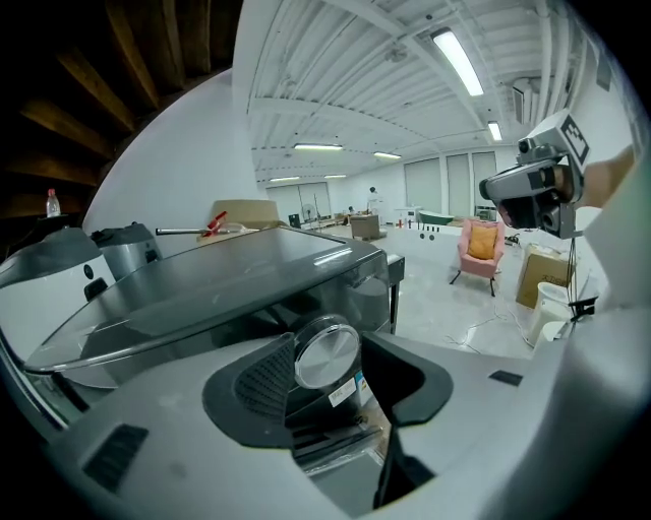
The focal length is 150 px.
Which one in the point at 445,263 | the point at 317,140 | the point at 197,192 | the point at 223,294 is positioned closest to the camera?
the point at 223,294

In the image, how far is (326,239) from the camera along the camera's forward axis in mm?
239

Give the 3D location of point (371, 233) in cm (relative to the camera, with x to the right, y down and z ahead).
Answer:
(122.2, -72.7, 410.4)

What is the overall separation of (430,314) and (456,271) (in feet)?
3.98

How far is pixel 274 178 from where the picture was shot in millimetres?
4569

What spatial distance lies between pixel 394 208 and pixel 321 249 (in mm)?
6043

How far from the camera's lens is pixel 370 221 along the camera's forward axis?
4.01 meters

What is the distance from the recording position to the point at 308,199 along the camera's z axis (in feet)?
17.46

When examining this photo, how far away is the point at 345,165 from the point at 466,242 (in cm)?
436.2

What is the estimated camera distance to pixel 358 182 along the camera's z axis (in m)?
5.11

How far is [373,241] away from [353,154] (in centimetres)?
280.1

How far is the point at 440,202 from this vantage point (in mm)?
4321

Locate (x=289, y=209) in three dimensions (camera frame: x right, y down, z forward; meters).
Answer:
(-1.410, -1.848, 5.450)

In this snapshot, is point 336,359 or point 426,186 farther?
point 426,186

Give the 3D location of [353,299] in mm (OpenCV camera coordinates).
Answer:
(24, 37, 137)

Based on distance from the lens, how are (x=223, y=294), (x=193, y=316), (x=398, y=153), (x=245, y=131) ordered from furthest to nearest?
(x=398, y=153)
(x=245, y=131)
(x=223, y=294)
(x=193, y=316)

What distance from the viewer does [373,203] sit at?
17.259ft

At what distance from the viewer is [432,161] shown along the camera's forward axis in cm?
400.6

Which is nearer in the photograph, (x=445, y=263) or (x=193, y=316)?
(x=193, y=316)

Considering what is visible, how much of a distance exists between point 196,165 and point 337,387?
66.54 inches

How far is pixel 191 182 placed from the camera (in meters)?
0.97

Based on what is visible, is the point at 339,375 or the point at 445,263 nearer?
the point at 339,375

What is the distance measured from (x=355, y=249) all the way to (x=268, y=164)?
5.19m
